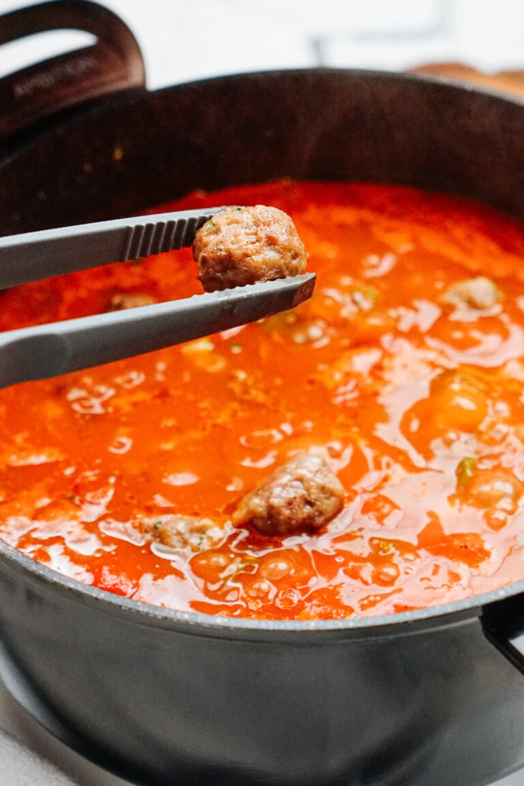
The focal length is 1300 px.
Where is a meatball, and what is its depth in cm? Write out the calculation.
Location: (248, 248)
Endpoints: (193, 255), (300, 239)
Size in the image = √((300 - 193)² + (255 - 239)²) = 108 px
Real size ≈ 3.2 cm
Depth = focal length · real size / size in the image = 1300 · 3.2 / 108 = 38.5 cm
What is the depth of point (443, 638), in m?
0.335
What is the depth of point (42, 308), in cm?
50.1
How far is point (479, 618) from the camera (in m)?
0.331
